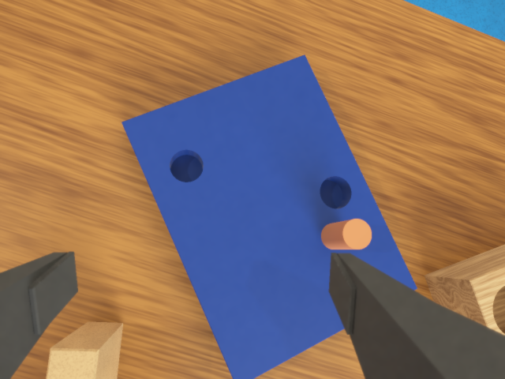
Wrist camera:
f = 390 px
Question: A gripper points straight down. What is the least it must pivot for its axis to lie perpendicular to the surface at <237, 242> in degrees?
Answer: 0

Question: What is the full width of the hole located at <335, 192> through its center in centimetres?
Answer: 2.0

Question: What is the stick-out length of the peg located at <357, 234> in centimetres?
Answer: 3.3

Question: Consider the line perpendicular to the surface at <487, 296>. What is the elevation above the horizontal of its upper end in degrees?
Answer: 90

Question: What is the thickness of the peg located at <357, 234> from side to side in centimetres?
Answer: 1.5

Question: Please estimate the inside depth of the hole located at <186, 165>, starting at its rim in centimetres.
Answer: 1.2

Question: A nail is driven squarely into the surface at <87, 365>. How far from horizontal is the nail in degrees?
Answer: 90

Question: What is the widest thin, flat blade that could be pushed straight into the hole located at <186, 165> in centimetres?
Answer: 1.9

